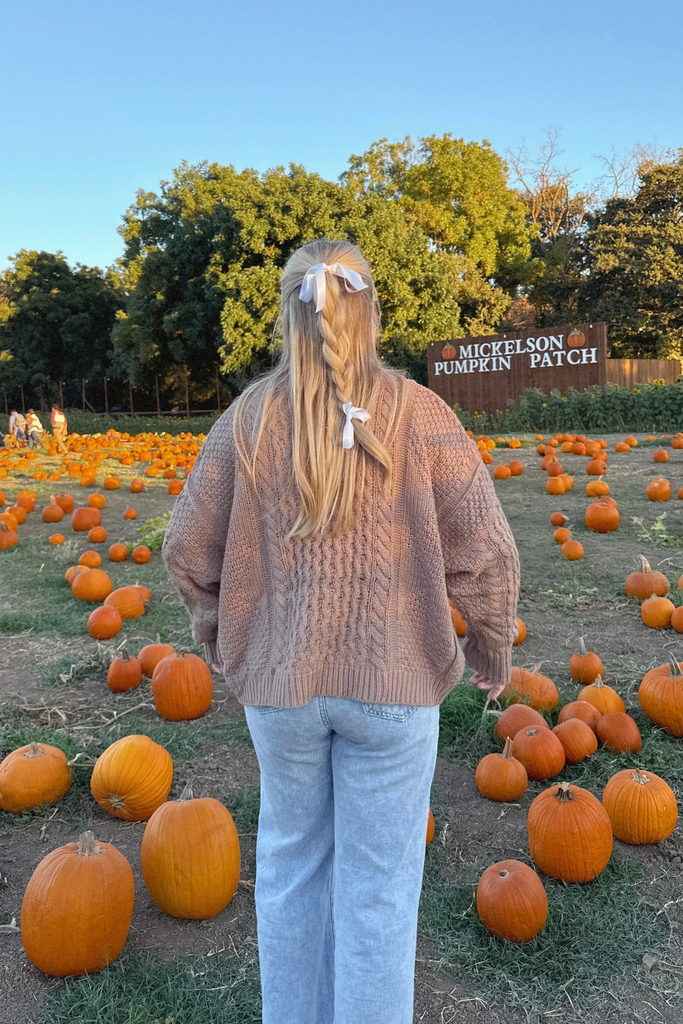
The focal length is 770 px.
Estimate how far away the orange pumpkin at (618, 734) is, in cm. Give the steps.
Opposite edges: (595, 733), (640, 733)
Actual size ≈ 19.4 cm
Size in the image = 640 − 595 = 45 px
Distance from the camera = focal length × actual size / size in the image = 770 × 19.4 / 45 = 332.0 cm
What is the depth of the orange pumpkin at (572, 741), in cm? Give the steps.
Opposite edges: (566, 720), (583, 760)
Actual size ≈ 18.6 cm
Size in the image = √((583 − 566)² + (760 − 720)²) = 43 px
Distance from the camera = focal length × actual size / size in the image = 770 × 18.6 / 43 = 333.1 cm
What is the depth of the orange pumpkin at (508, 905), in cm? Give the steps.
Opposite edges: (511, 859), (511, 941)
Actual size ≈ 25.8 cm
Size in the image = 941 − 859 = 82 px
Distance from the camera = focal length × actual size / size in the image = 770 × 25.8 / 82 = 242.3 cm
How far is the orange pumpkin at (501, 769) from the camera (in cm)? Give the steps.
Opposite edges: (508, 737), (508, 801)
Actual size ≈ 26.2 cm
Size in the image = 801 − 737 = 64 px
Distance from the camera = focal length × actual size / size in the image = 770 × 26.2 / 64 = 315.2 cm
